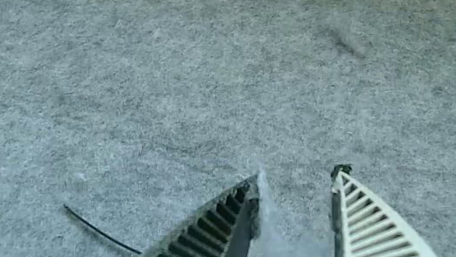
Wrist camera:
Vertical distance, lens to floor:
19.9 centimeters
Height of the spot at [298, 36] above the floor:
0.0 centimeters
